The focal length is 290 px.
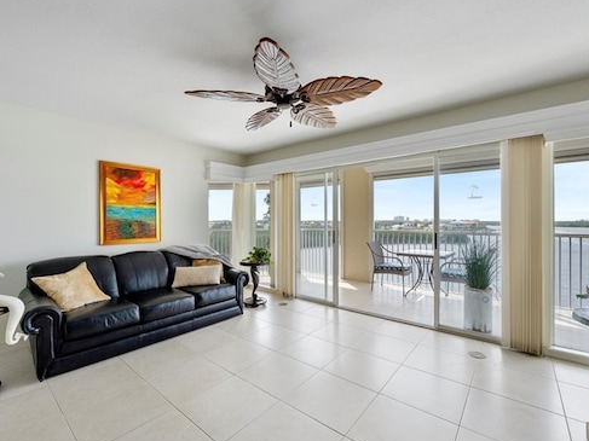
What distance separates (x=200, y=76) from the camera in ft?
8.14

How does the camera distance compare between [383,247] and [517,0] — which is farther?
[383,247]

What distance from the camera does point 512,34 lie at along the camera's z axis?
6.42 feet

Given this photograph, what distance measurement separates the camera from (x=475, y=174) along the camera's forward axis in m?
3.27

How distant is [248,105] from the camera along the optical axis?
3.15 metres

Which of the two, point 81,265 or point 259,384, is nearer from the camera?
point 259,384

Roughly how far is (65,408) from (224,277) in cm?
228

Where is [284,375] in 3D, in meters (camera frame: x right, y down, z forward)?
(-0.08, 1.31, 2.40)

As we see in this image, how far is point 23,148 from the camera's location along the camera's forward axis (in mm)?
3075

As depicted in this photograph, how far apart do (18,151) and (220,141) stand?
2418mm

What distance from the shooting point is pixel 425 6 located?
5.58ft

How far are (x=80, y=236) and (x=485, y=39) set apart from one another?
448 centimetres

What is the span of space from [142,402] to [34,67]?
2777 millimetres

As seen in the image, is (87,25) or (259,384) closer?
(87,25)

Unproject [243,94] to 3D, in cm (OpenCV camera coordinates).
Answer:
(-38, -93, 212)

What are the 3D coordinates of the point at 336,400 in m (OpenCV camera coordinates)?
(0.30, 1.30, 2.06)

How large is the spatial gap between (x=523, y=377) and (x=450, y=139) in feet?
7.73

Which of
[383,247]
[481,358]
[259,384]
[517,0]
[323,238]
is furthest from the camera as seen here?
[383,247]

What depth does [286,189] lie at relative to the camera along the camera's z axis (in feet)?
16.1

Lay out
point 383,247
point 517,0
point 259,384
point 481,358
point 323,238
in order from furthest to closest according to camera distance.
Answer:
point 383,247 > point 323,238 > point 481,358 > point 259,384 > point 517,0

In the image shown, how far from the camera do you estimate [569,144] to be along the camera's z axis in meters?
2.77

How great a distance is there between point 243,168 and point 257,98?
334 cm

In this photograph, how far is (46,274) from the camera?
2.93m
